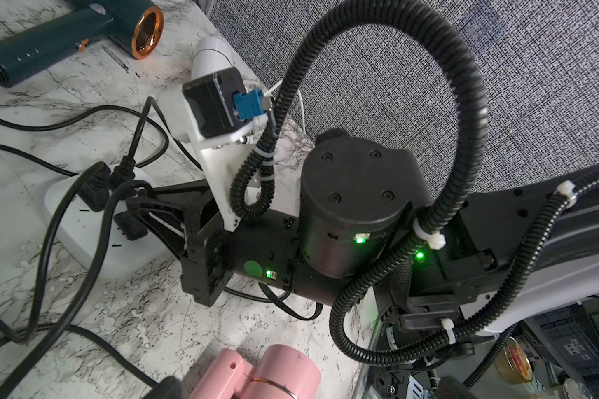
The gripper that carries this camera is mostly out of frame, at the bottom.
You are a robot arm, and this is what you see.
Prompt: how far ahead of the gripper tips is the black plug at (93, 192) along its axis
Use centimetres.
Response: 17.2 cm

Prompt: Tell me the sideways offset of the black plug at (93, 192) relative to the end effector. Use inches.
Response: left: 7.4 in

